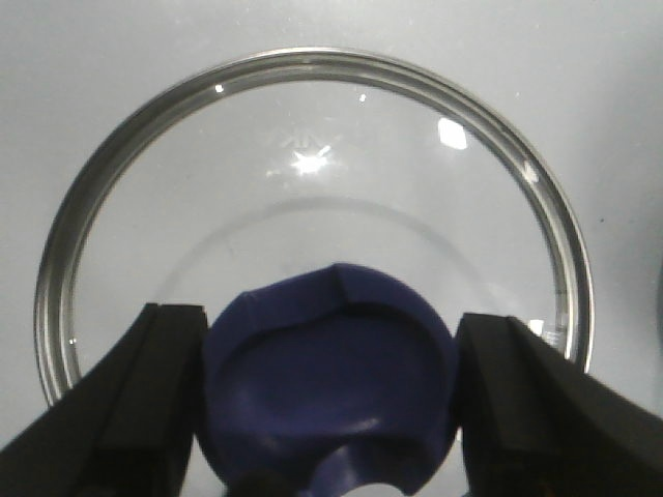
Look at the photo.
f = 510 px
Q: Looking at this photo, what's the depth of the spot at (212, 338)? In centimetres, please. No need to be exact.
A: It's 10 centimeters away.
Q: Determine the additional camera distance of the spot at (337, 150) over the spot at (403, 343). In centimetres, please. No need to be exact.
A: It's 14 centimeters deeper.
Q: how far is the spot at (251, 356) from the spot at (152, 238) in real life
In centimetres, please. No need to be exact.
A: 16 centimeters or so.
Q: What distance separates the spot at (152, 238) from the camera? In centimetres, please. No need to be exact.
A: The spot at (152, 238) sits about 24 centimeters away.
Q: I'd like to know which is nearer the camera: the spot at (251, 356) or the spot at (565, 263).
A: The closer one is the spot at (251, 356).
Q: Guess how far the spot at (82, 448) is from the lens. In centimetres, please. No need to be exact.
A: It's about 7 centimeters away.
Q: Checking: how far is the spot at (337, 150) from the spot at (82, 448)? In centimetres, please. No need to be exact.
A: Roughly 18 centimeters.
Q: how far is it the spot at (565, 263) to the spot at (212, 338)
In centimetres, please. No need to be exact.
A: ~12 centimeters
